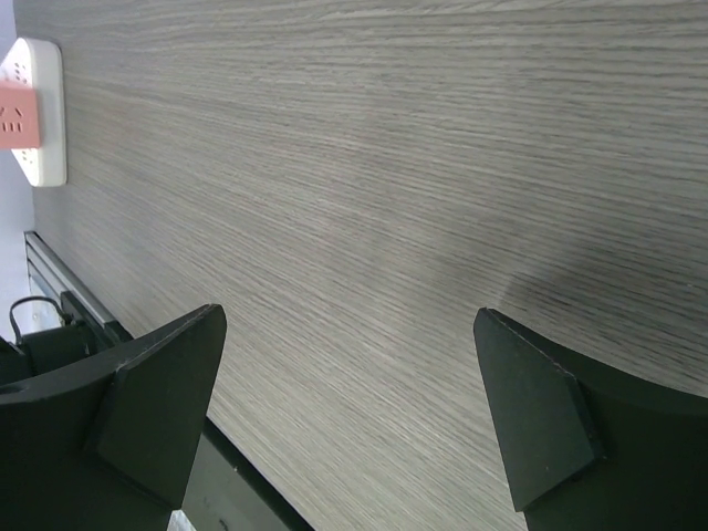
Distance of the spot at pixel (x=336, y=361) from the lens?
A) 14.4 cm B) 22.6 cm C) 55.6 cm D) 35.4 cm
B) 22.6 cm
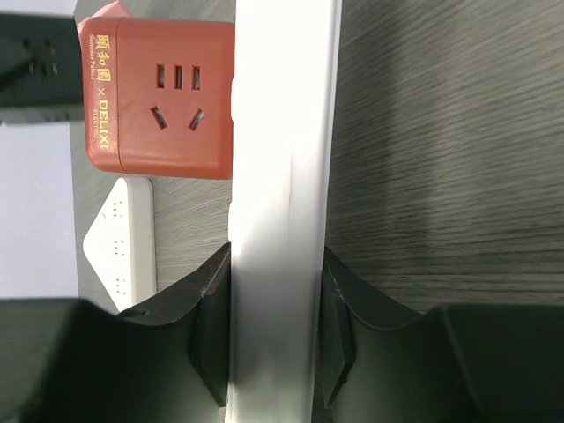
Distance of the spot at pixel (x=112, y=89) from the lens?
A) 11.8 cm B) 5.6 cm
A) 11.8 cm
